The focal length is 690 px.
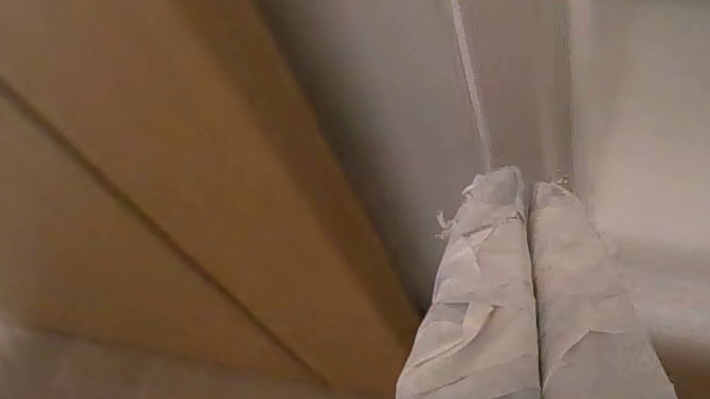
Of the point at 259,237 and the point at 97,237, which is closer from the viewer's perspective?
the point at 259,237

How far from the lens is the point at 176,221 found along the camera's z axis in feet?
1.762

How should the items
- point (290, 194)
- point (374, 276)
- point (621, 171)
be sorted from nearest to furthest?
point (290, 194), point (374, 276), point (621, 171)

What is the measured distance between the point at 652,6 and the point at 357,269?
709mm

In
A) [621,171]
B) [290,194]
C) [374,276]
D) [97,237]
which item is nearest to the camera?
[290,194]

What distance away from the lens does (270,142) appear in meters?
0.397

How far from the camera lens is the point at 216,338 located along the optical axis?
80.8 cm

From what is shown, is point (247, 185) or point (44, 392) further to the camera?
point (44, 392)

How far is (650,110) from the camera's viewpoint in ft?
2.881

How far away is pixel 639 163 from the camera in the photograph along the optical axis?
0.841 metres

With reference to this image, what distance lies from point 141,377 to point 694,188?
2.505 ft

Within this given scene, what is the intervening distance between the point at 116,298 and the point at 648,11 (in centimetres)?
80.5

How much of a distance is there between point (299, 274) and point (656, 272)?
1.491 feet

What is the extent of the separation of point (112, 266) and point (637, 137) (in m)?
0.639

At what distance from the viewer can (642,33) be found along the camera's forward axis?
94.4 centimetres

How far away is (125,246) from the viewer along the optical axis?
62.3cm

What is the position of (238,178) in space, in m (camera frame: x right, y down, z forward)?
(-0.070, -0.013, 0.444)

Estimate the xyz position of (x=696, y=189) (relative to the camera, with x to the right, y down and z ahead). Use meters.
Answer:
(0.423, -0.013, 0.800)

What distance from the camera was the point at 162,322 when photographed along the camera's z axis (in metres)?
0.813

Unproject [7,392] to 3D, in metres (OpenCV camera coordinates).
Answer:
(-0.472, 0.267, 1.007)

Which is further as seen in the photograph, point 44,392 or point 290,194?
point 44,392

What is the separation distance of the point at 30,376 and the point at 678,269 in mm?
878

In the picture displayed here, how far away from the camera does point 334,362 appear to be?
741mm
